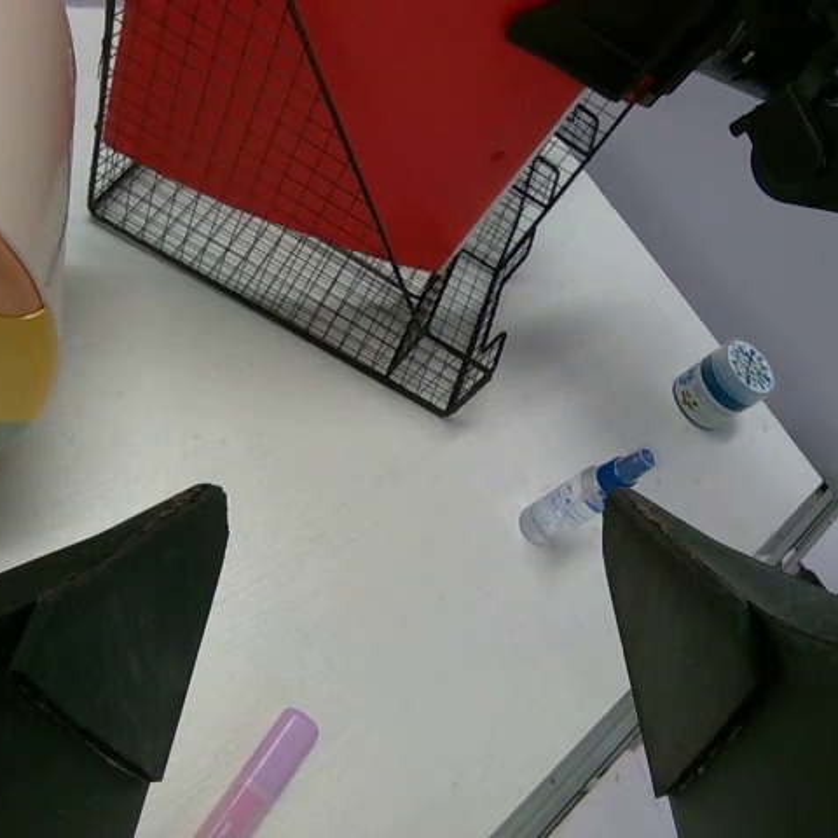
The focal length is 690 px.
The correct sideways move for the gripper to line up with the bottle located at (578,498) is to the right.
Carrying the red folder to the bottle means a horizontal move to the right in the frame.
If the robot picked up the rack located at (411,327), it would carry it to the bottle by moving it to the right in the frame.
The answer for where the bottle is vertically in the image relative to the rack located at (411,327) is down.
For the bottle versus the red folder in the camera frame, the vertical direction is down.
